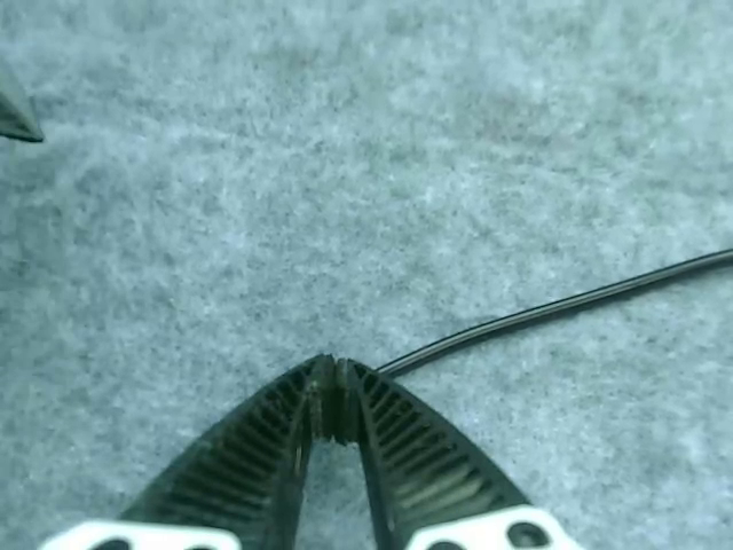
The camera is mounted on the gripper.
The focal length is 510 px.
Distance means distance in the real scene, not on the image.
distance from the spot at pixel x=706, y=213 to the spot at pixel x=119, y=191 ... 15.1cm
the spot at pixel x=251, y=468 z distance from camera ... 8.8cm
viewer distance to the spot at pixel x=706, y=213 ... 13.4cm
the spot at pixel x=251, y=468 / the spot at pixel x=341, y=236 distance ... 6.3cm
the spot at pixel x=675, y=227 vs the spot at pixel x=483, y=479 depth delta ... 4.7cm
